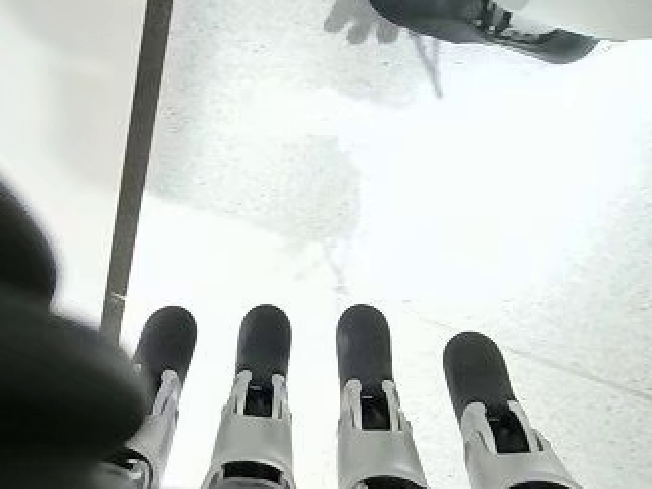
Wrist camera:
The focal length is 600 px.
Estimate how far from the lens the spot at pixel [421, 389] is. [centimetres]
=> 53.6 cm
Find the depth of the spot at pixel [310, 294]. [centimetres]
=> 53.0 cm
Guess how far the spot at pixel [186, 212] is from the lens. [centimetres]
=> 52.1 cm
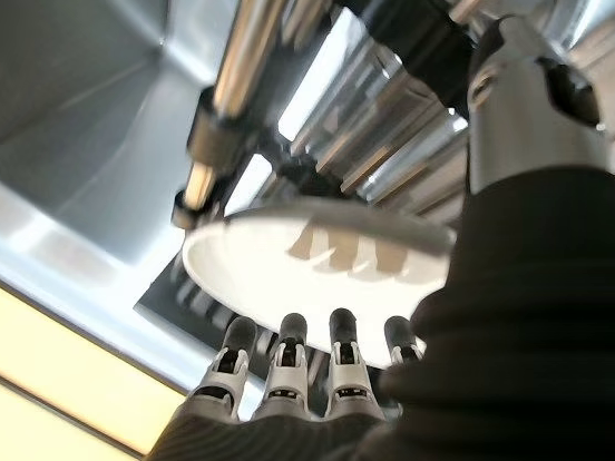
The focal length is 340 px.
Estimate how far from the lens the spot at pixel [57, 127] is. [centimetres]
=> 21.6 cm
Find the depth of the spot at pixel [143, 203]. [centimetres]
=> 22.4 cm
Guess how far the spot at pixel [27, 59] is from the lens. [centimetres]
=> 19.0 cm
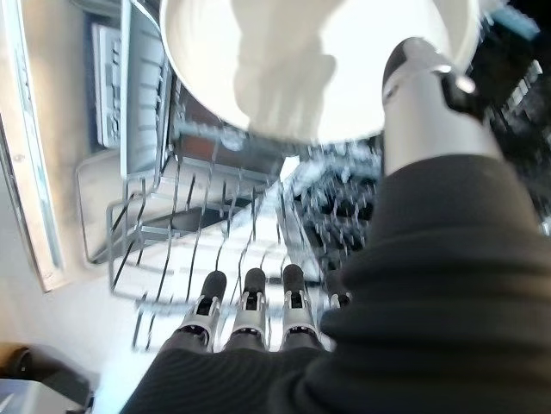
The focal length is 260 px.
Estimate how far from the lens the spot at pixel [386, 284] is. [centimetres]
=> 5.3 cm
Find the depth of the spot at pixel [403, 373]. [centimetres]
=> 4.6 cm
Guess how far the spot at pixel [368, 381] is from the lens. [centimetres]
=> 4.8 cm
